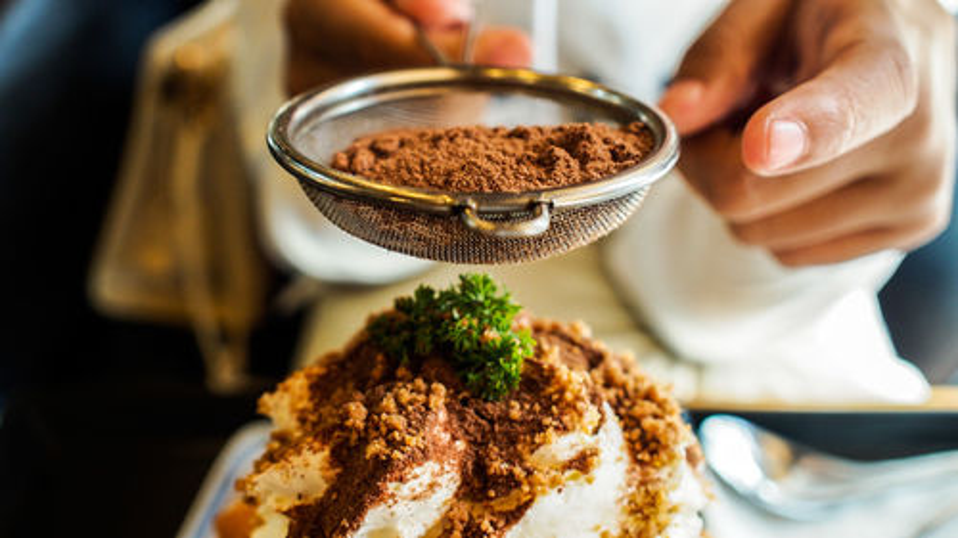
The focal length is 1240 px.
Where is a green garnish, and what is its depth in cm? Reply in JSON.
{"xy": [458, 334], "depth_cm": 30.5}
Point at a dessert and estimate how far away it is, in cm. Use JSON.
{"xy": [470, 433], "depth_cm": 30.1}
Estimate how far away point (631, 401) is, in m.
0.320
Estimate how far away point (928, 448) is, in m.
0.430
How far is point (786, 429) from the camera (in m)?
0.431
